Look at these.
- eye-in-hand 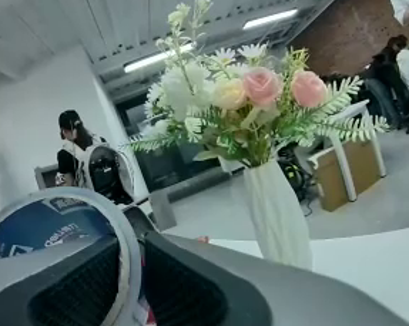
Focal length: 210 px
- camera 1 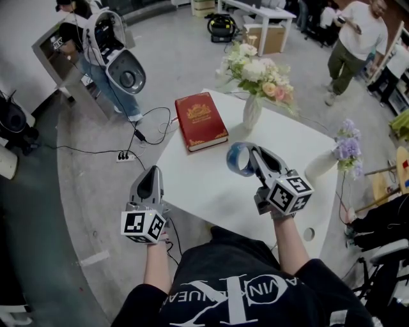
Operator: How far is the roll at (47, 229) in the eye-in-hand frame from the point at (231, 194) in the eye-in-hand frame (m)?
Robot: 3.9 meters
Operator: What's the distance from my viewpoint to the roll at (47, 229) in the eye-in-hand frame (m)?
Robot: 0.1 meters
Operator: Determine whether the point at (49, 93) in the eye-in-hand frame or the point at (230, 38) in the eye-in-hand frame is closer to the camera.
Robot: The point at (49, 93) in the eye-in-hand frame
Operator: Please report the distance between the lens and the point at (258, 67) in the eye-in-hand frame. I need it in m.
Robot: 0.2 meters
